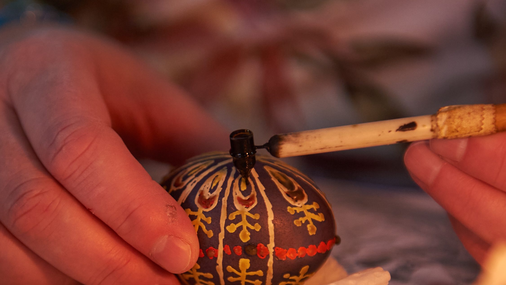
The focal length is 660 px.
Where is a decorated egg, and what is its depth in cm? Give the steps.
Position in the image: (252, 227)
Endpoints: (165, 178), (321, 265)
Span in the image = sqrt((321 - 165)^2 + (265 - 178)^2) = 179 px
Physical span ≈ 4.9 cm
Distance = focal length * physical span / span in the image = 660 * 4.9 / 179 = 18.1 cm
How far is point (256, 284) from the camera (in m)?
0.182
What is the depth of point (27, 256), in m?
0.186
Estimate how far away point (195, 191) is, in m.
0.186
